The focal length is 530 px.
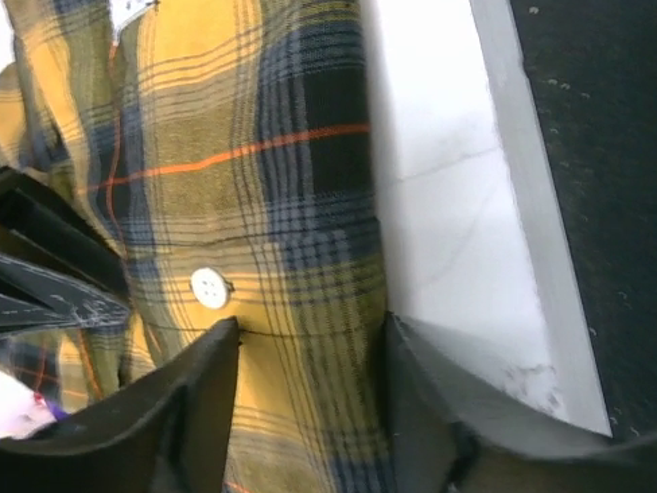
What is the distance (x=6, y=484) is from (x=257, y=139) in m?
0.106

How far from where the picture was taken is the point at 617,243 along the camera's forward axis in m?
0.105

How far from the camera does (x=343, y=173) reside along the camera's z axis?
127 mm

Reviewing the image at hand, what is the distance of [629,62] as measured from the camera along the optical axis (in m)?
0.098

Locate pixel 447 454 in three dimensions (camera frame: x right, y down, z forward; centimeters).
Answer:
(1.8, 3.1, 7.8)

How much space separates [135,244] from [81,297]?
0.241ft

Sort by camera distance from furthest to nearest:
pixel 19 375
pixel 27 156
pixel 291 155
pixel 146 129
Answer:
pixel 19 375 → pixel 27 156 → pixel 146 129 → pixel 291 155

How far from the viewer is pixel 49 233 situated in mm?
264

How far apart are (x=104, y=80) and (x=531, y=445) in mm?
214

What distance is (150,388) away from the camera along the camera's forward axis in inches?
3.61

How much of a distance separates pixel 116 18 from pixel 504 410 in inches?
7.56

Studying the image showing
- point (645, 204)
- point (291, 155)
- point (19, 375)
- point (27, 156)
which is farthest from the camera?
point (19, 375)

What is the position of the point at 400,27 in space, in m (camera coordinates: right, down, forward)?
(0.018, -0.054, 0.133)

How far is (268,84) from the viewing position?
134 mm

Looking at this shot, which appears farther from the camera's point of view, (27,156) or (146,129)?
(27,156)

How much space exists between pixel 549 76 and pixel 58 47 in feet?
0.690

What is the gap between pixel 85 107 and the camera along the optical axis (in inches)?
8.81

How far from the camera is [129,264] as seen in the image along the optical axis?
0.195m

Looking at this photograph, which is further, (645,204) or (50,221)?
(50,221)

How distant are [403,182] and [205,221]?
58mm

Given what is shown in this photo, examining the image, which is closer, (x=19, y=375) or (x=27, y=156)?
(x=27, y=156)

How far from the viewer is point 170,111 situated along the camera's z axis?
165 millimetres

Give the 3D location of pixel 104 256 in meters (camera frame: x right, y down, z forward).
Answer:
(-0.115, 0.005, 0.266)
